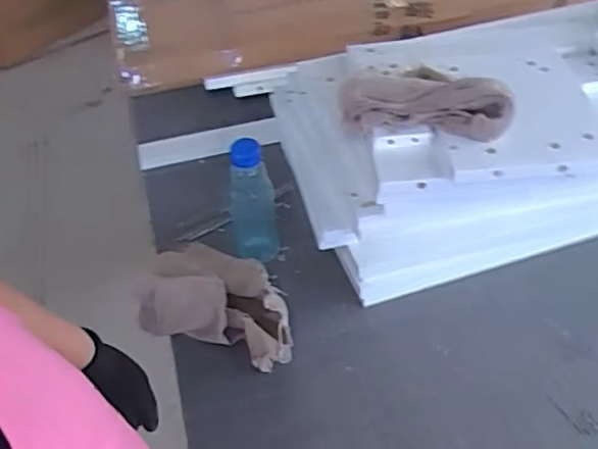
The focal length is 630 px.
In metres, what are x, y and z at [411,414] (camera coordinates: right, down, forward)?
(0.133, 0.224, 0.737)

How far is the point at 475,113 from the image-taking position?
72.6 cm

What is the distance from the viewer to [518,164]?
0.72 meters

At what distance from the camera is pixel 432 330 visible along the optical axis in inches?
32.33

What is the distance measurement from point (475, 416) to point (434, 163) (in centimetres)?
29.9

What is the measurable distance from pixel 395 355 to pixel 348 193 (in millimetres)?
215

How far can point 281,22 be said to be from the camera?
133.9cm

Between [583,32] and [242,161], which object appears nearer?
[242,161]

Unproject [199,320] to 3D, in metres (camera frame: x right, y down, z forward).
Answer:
(-0.128, 0.125, 0.808)

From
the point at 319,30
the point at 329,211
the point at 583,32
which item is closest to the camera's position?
the point at 329,211

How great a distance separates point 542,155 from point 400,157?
0.529ft

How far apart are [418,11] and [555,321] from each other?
0.72m

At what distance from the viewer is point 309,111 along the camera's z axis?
0.91 m

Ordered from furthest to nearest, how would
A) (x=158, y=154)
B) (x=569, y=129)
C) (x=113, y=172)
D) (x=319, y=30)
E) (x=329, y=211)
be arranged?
(x=113, y=172), (x=319, y=30), (x=158, y=154), (x=329, y=211), (x=569, y=129)

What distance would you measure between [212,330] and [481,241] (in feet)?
1.24

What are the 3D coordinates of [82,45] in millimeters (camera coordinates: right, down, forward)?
(-769, -635, 2221)

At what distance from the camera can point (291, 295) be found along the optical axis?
0.87m

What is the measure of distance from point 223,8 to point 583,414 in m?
1.05

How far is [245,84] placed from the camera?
1125 mm

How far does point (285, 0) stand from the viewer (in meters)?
1.34

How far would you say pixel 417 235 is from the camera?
824 millimetres

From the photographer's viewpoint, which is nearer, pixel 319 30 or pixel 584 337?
pixel 584 337

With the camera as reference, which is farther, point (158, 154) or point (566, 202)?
point (158, 154)
